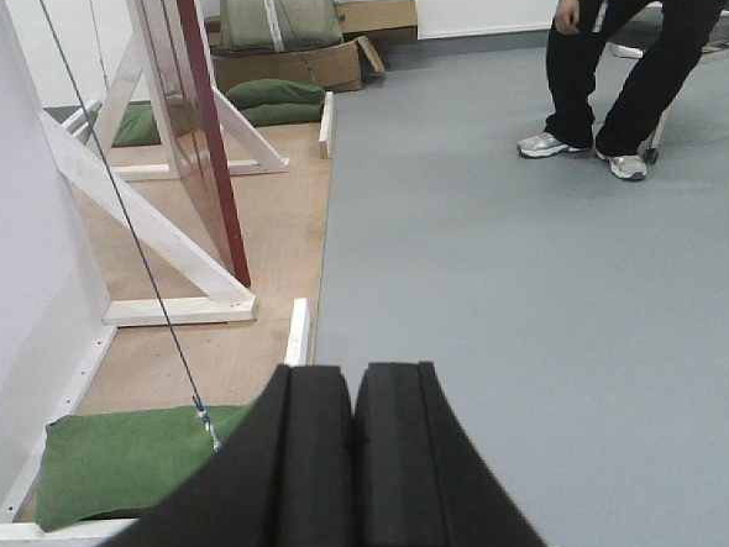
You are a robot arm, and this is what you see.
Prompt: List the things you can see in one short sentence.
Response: A grey floor, green bags, white wooden braces, a reddish-brown panel, cardboard boxes, a cable, dark gripper fingers and a person's legs are in view.

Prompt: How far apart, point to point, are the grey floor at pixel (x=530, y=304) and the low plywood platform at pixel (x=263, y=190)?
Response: The straight-line distance between the grey floor at pixel (x=530, y=304) and the low plywood platform at pixel (x=263, y=190) is 3.7 ft.

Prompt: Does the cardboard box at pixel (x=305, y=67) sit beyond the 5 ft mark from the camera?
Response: Yes.

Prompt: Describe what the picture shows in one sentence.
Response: Two dark gripper fingers point out over a grey floor beside a wooden base with white braces and green bags, while someone in black trousers and sneakers stands further back.

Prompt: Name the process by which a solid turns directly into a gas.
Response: Sublimation

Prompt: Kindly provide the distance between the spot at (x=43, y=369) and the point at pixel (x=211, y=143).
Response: The distance of the spot at (x=43, y=369) from the point at pixel (x=211, y=143) is about 2.1 ft.

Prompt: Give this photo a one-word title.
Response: Workshop

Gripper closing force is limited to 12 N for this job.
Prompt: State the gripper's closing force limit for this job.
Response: 12 N

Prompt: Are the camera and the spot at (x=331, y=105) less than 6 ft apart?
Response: No.

